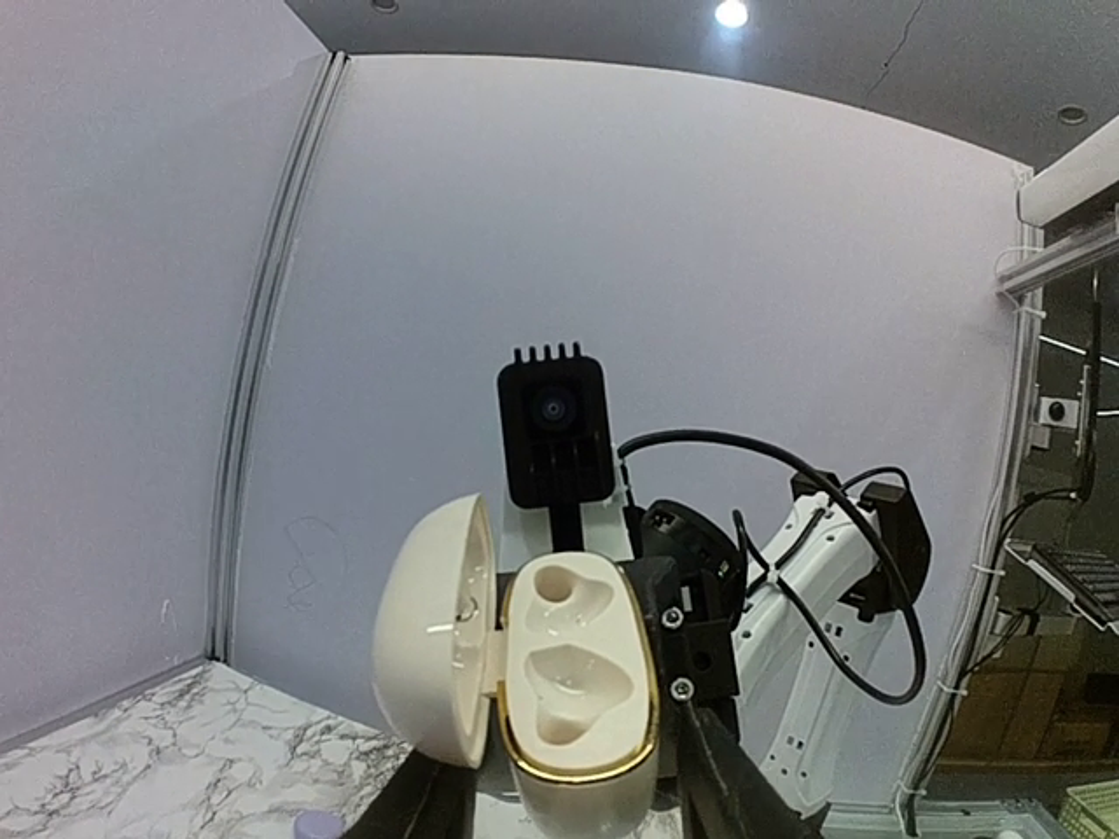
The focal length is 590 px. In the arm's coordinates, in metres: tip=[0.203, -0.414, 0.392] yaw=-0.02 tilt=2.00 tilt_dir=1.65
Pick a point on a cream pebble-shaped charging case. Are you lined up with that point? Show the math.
Cream pebble-shaped charging case: pixel (569, 673)
Where the gripper would land if it went straight down: (575, 738)
Gap right in the picture ≈ -0.004 m
Gap up in the picture ≈ -0.006 m (measured in the arm's xy plane; from this camera angle, the point appears above the landing spot)
Picture right, in the arm's axes = (cos(yaw), sin(yaw)) = (cos(-0.02), sin(-0.02)) = (1.000, -0.020)
Picture up, in the arm's axes = (-sin(yaw), cos(yaw)) = (0.020, 1.000)
Move = gap right * picture right + gap up * picture up = -0.004 * (1.000, -0.020) + (-0.006) * (0.020, 1.000) = (-0.004, -0.006) m
Target = tip + move = (0.203, -0.414) + (-0.004, -0.006) = (0.199, -0.420) m
Length of the move = sqrt((-0.004)^2 + (-0.006)^2) = 0.007 m
Lined up (within 0.02 m)? 0.007 < 0.02, so yes
